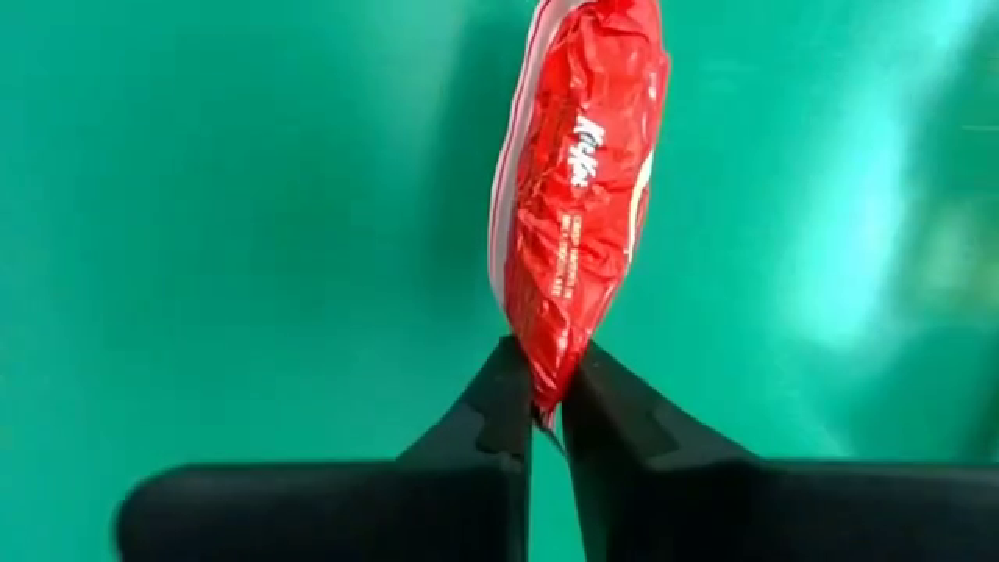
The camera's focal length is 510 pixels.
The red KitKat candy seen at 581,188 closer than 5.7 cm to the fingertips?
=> Yes
